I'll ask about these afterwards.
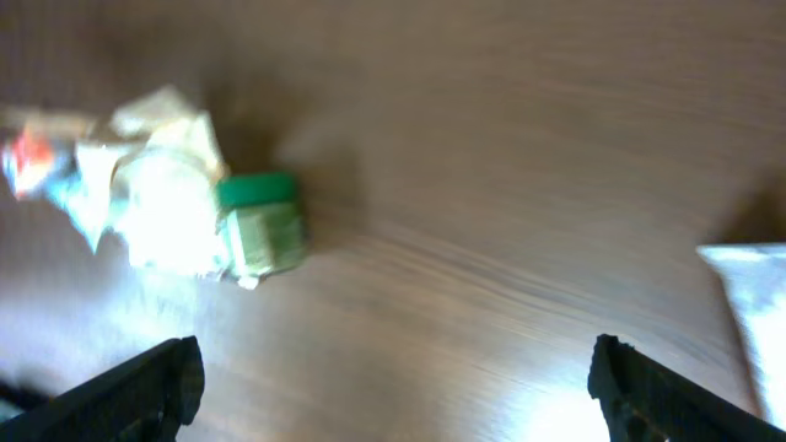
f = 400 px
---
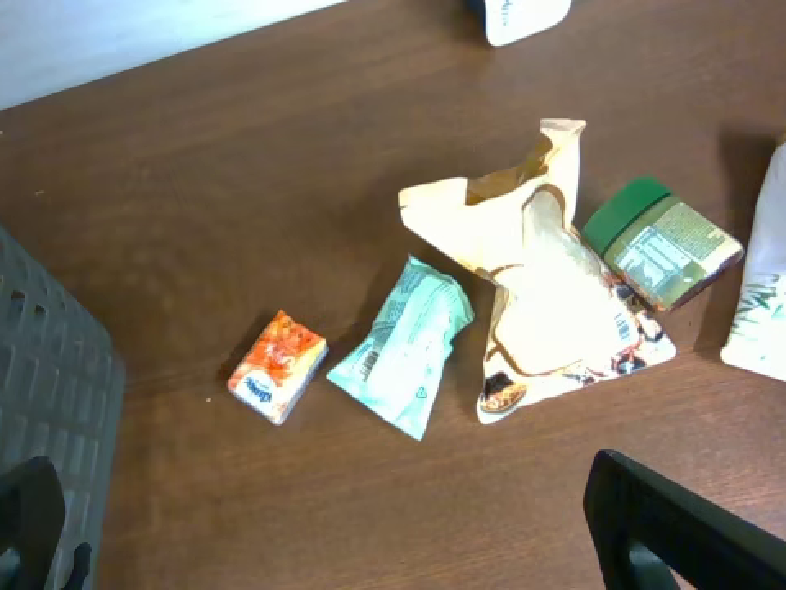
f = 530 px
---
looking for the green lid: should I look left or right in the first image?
left

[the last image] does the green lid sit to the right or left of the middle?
right

